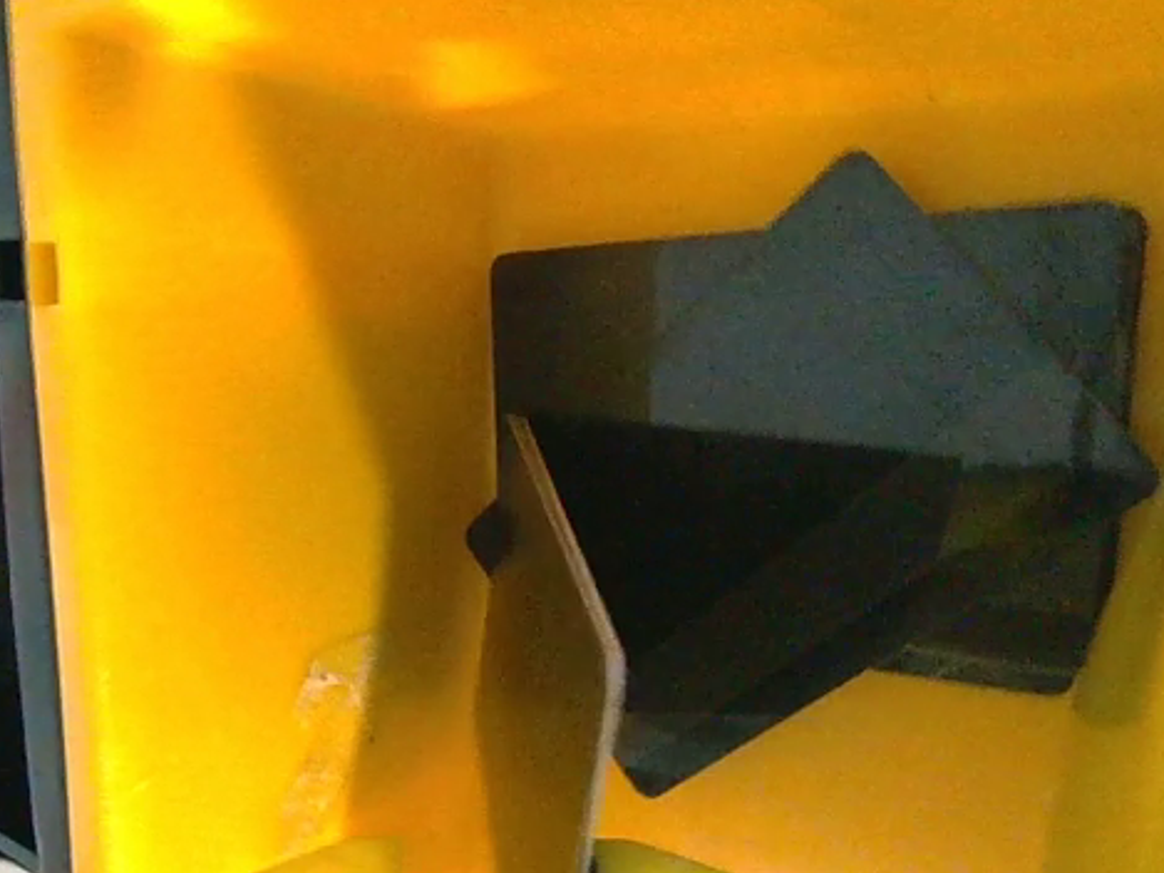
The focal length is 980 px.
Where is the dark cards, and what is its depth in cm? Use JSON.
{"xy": [862, 422], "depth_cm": 12.3}
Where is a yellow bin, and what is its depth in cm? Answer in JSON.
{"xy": [264, 422], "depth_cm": 12.8}
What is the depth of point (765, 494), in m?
0.13
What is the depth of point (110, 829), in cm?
12.2
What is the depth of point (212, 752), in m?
0.13
